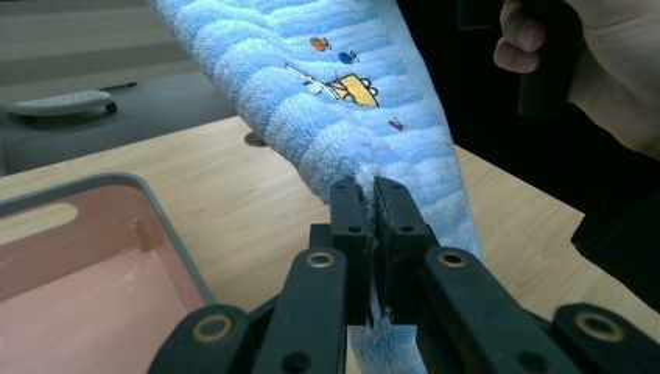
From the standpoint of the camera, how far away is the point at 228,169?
0.449 m

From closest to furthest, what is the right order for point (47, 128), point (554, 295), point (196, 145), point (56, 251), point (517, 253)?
1. point (56, 251)
2. point (554, 295)
3. point (517, 253)
4. point (196, 145)
5. point (47, 128)

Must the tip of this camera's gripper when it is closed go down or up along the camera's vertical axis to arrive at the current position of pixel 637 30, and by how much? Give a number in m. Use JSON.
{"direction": "up", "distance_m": 0.070}

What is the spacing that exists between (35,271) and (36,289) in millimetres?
18

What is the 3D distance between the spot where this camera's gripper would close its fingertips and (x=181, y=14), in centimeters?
9.6

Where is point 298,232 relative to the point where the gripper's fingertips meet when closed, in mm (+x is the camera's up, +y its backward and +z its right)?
(-42, -254, -45)

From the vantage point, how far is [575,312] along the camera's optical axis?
5.6 cm

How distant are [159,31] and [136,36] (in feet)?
0.272

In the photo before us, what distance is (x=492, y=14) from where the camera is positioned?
17.9 centimetres

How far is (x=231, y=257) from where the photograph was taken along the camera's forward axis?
336mm

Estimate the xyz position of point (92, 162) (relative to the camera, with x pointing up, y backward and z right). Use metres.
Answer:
(0.032, -0.440, -0.312)

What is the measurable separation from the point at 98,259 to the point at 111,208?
57 millimetres

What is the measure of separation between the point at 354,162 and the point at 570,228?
40.3cm

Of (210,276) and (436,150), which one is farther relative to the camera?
(210,276)

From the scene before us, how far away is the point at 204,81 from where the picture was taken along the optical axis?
6.734 feet

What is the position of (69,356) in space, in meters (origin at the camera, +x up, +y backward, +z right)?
(-0.127, -0.252, -0.196)

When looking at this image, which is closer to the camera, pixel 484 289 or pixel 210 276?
pixel 484 289

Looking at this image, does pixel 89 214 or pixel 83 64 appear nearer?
pixel 89 214

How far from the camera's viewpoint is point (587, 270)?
351 mm

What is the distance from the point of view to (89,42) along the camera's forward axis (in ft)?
3.717

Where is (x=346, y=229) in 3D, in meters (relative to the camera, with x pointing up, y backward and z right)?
(-0.010, -0.080, 0.004)

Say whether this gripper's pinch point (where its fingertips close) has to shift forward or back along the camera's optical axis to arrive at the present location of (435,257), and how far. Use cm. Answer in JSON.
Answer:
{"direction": "back", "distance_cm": 4.2}

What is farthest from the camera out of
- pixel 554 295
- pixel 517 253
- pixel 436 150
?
pixel 517 253

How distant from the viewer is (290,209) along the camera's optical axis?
1.300 ft

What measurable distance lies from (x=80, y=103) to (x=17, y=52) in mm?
555

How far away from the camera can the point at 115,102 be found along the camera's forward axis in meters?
1.769
